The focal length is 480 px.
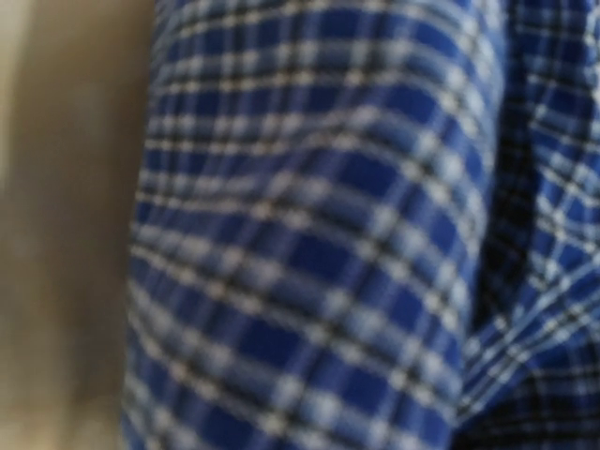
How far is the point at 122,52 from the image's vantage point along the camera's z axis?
0.12 meters

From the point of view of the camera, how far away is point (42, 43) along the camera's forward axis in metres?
0.10

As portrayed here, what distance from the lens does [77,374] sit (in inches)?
4.89

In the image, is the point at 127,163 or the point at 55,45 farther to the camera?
the point at 127,163

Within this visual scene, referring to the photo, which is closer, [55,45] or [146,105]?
[55,45]

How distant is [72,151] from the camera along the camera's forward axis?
0.11 metres

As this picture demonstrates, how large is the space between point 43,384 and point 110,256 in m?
0.04

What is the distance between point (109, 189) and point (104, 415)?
0.07 metres

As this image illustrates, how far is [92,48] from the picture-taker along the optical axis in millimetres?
110

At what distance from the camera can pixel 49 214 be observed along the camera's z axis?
4.35 inches

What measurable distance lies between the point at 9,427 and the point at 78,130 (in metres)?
0.08

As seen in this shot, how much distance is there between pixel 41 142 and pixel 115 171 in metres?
0.02

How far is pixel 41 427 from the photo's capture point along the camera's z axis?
11.7cm

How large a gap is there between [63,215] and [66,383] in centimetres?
4.8

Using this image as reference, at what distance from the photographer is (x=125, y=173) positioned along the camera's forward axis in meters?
0.13

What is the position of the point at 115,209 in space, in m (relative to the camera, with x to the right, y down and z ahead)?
(-0.049, -0.004, 0.125)

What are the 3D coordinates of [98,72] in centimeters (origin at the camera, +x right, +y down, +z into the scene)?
(-5.0, -3.9, 11.3)

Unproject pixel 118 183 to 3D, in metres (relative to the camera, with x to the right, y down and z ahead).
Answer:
(-0.048, -0.011, 0.125)

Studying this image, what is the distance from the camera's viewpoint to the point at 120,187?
0.411 feet

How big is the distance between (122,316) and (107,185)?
0.128ft
